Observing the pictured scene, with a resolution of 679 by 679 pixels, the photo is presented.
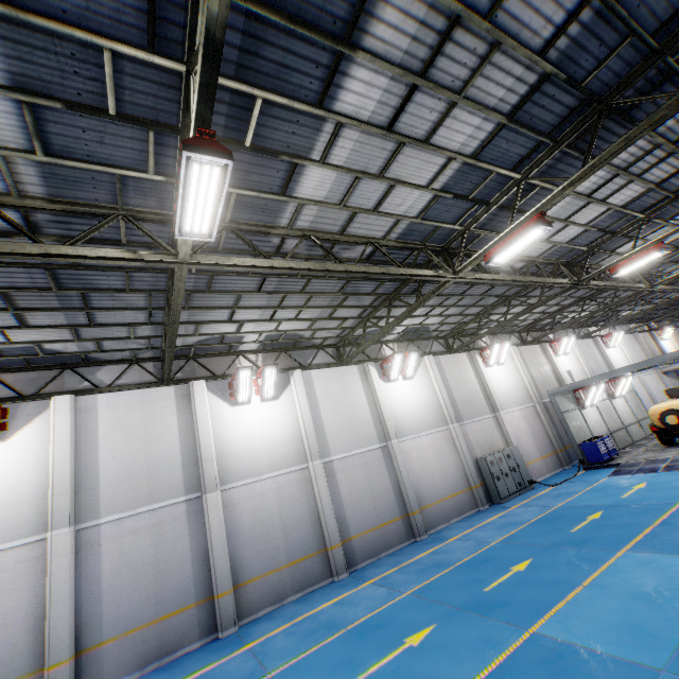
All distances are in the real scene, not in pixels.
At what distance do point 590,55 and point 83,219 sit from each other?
9.60m

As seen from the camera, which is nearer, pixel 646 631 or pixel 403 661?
pixel 646 631

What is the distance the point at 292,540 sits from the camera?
40.0ft

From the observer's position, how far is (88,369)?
38.1ft

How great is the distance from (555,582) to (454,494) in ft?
27.7

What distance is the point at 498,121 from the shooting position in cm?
676

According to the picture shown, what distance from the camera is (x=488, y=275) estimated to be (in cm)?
1116

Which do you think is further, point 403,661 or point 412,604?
point 412,604

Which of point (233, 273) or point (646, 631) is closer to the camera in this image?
point (646, 631)

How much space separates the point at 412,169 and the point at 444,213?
219 cm

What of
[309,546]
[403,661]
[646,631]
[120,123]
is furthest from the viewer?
[309,546]

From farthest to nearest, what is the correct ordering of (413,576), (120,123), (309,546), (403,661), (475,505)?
(475,505) → (309,546) → (413,576) → (403,661) → (120,123)

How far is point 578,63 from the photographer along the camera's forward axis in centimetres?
604

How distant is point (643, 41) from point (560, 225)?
20.1 ft

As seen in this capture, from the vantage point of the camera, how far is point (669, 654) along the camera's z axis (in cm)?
502

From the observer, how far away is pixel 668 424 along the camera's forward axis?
669 inches

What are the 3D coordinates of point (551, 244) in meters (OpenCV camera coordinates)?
(7.88, -3.53, 12.63)

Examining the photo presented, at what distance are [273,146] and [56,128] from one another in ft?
10.2

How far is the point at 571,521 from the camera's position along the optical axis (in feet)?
37.8

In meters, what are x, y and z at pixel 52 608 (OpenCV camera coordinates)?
(-7.44, 6.97, 8.80)

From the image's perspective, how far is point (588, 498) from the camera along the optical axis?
13.5 meters

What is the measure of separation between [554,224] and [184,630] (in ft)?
55.9

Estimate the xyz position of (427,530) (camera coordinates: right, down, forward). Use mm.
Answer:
(3795, 8302, 14719)
